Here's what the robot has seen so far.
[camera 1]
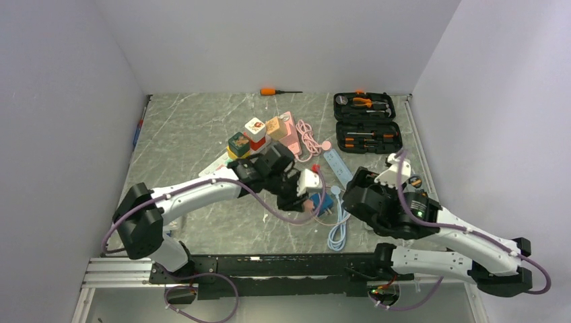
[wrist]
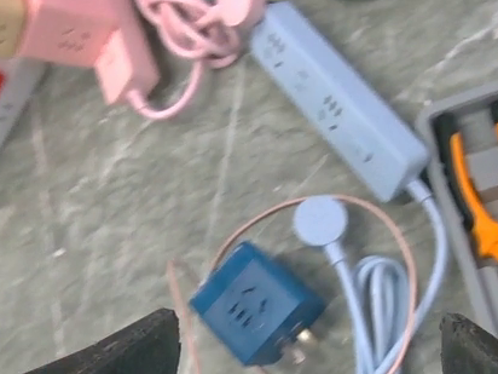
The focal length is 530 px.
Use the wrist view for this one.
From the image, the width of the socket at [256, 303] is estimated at 0.07 m.
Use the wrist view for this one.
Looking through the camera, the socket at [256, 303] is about 0.33 m away.
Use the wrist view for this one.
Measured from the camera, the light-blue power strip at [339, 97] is 0.36 m away.
